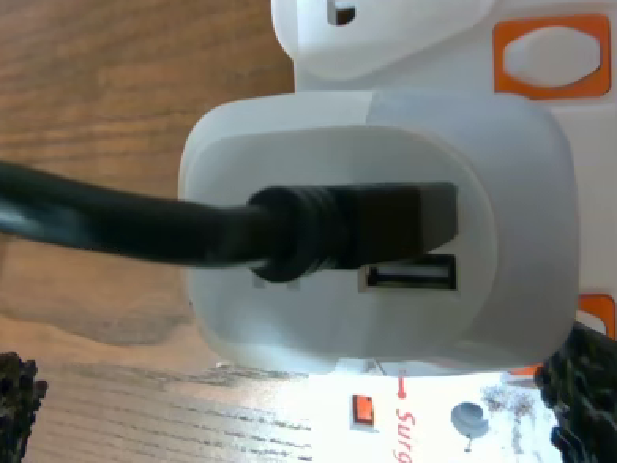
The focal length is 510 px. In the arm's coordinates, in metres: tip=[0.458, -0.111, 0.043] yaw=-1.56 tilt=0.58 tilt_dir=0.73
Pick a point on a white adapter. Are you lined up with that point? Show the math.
White adapter: pixel (382, 310)
Going straight down, the gripper lands at: (265, 383)
Gap right in the picture: about 0.023 m
Gap up in the picture: about 0.018 m
Picture right, in the arm's axes = (cos(yaw), sin(yaw)) = (cos(-1.56), sin(-1.56)) = (0.011, -1.000)
Picture up, in the arm's axes = (-sin(yaw), cos(yaw)) = (1.000, 0.011)
Move = gap right * picture right + gap up * picture up = 0.023 * (0.011, -1.000) + 0.018 * (1.000, 0.011) = (0.018, -0.023) m
Goal = tip + move = (0.458, -0.111) + (0.018, -0.023) = (0.476, -0.134) m
Distance to move = sqrt(0.018^2 + (-0.023)^2) = 0.029 m
Lined up (within 0.02 m)? 0.029 >= 0.02, so no
